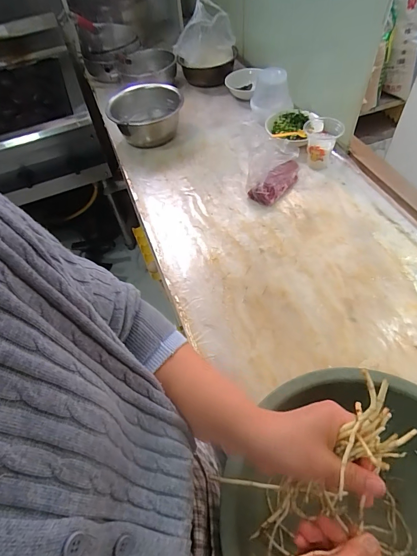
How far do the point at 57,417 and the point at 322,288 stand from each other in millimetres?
528

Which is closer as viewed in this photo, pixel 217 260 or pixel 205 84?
pixel 217 260

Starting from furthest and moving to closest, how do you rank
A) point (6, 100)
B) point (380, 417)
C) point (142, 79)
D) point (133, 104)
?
point (6, 100), point (142, 79), point (133, 104), point (380, 417)

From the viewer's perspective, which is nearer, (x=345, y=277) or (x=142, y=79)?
(x=345, y=277)

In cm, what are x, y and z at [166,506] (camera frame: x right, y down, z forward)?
(-3.5, 19.0, 28.3)

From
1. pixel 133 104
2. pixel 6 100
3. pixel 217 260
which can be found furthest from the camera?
pixel 6 100

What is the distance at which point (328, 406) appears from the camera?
320mm

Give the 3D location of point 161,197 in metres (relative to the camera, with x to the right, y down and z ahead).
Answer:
(-0.112, -0.195, 0.820)

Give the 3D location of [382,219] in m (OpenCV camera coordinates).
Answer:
(0.366, -0.123, 0.715)

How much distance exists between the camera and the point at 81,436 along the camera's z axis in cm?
21.4

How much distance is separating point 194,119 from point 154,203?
1.150 ft

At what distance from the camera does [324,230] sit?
70.6 cm

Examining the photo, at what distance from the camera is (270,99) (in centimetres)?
99.0

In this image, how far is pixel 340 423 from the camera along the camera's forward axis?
307mm

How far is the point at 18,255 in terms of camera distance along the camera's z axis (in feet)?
0.70

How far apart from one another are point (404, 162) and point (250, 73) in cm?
73.6

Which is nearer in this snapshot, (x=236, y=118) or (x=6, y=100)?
(x=236, y=118)

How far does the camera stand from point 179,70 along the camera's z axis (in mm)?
1143

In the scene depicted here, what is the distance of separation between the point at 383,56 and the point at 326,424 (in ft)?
5.75

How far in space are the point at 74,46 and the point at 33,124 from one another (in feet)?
1.91

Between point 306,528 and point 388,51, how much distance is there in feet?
6.19

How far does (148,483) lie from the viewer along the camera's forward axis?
0.28 metres

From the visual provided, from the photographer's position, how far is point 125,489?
0.849ft
